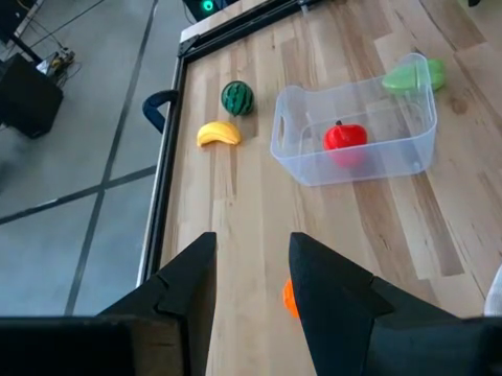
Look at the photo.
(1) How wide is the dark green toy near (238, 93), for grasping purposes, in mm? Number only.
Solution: 57
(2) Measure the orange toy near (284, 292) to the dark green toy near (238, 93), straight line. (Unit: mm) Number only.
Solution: 360
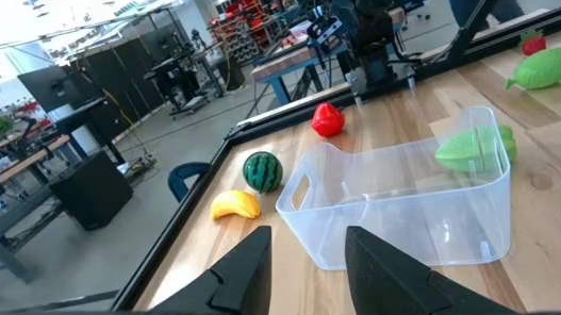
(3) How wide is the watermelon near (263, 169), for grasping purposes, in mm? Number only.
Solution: 62
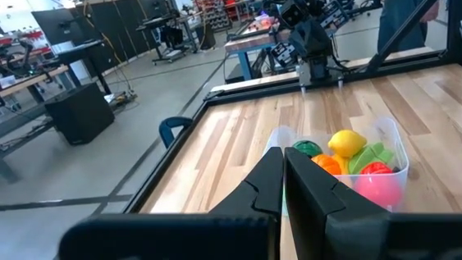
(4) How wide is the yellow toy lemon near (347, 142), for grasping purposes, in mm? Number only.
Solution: 46
